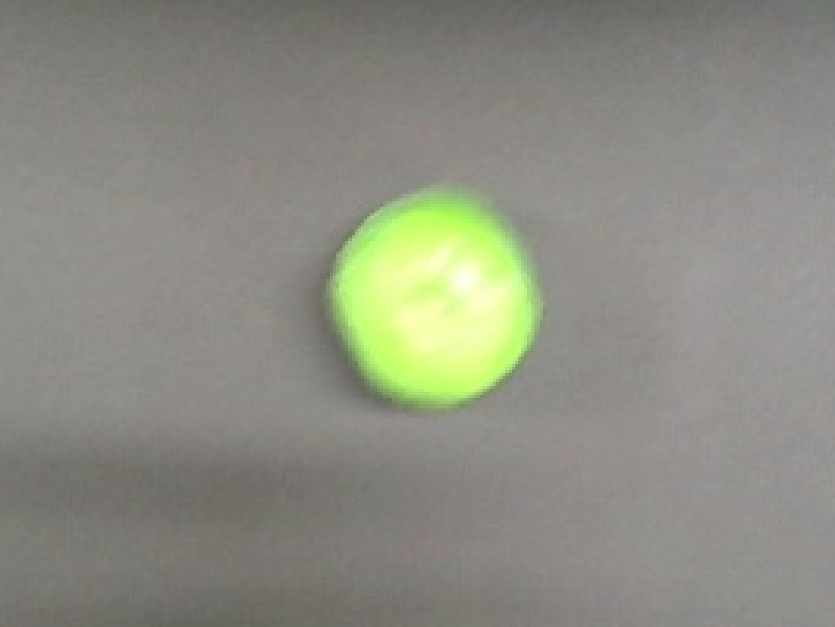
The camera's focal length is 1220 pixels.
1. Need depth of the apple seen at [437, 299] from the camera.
approx. 0.385 m
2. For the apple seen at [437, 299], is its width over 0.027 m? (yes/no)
yes
